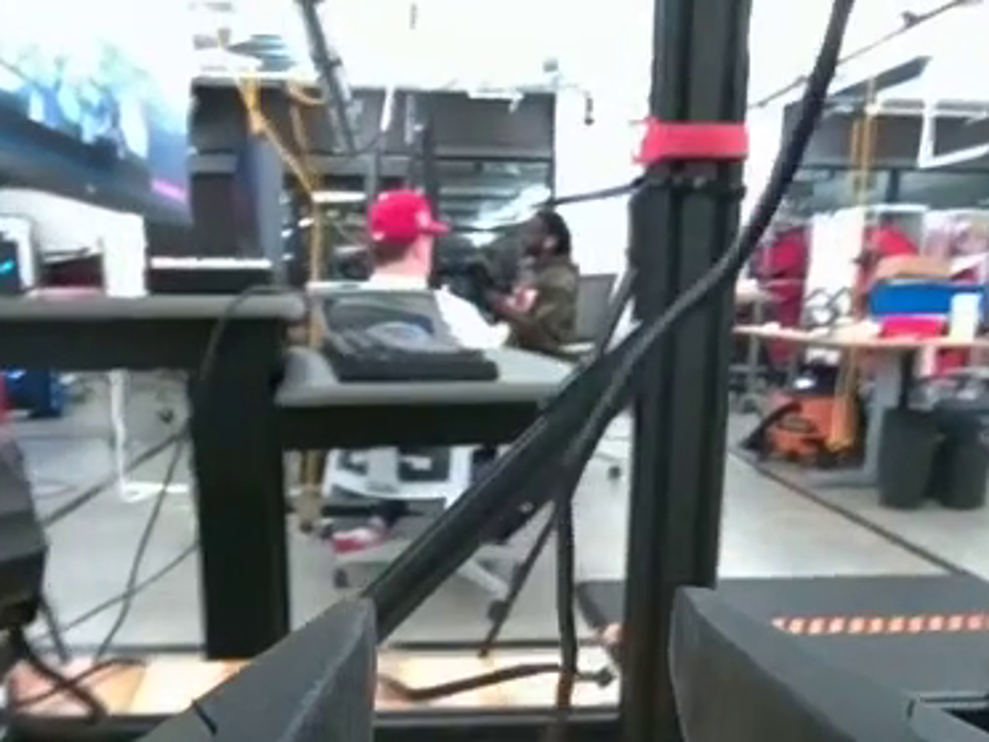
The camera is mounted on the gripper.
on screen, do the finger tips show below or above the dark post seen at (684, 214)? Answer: The finger tips appear below the dark post seen at (684, 214) in the camera image.
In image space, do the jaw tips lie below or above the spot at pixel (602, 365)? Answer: In the picture, the jaw tips are below the spot at pixel (602, 365).
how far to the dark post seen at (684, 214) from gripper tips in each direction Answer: Go 8.6 centimetres right, 3.6 centimetres up and 29.2 centimetres forward.
